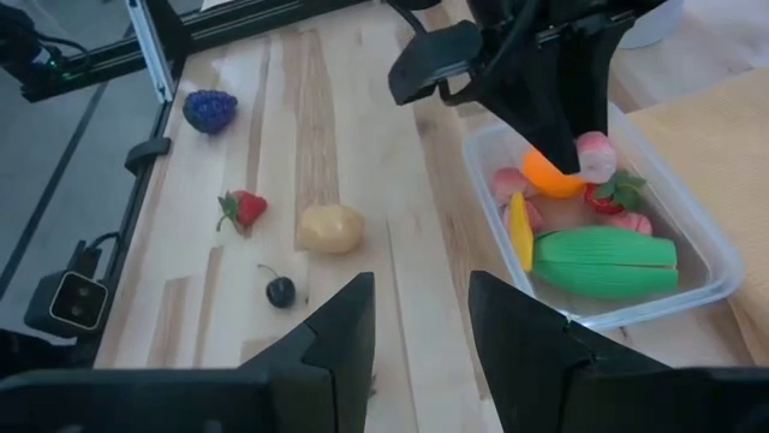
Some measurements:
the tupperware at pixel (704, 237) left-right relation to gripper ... Right
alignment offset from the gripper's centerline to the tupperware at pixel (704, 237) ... 179 mm to the right / 35 mm down
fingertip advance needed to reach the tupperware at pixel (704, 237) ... 116 mm
